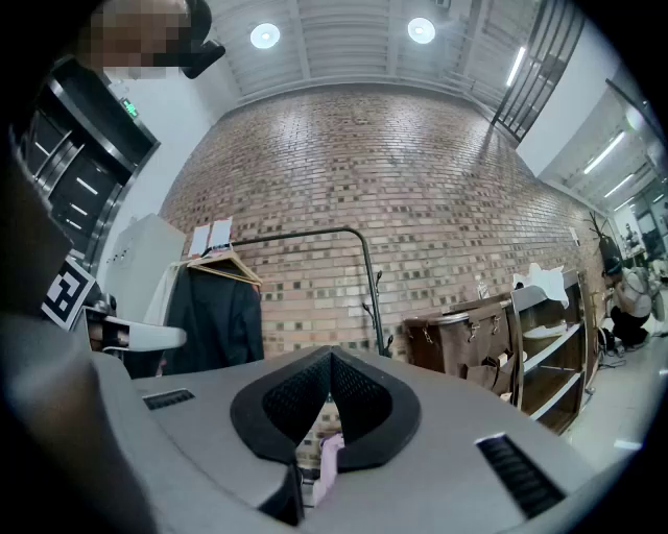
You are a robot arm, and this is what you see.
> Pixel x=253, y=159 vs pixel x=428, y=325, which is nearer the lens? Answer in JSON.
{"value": "pixel x=428, y=325"}
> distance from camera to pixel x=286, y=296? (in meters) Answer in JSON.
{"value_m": 0.937}
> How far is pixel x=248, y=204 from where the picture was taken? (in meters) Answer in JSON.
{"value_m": 1.191}
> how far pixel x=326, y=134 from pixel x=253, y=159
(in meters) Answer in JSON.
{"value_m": 0.848}
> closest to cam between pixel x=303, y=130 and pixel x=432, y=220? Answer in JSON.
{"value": "pixel x=432, y=220"}
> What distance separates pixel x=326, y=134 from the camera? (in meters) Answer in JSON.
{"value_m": 1.459}
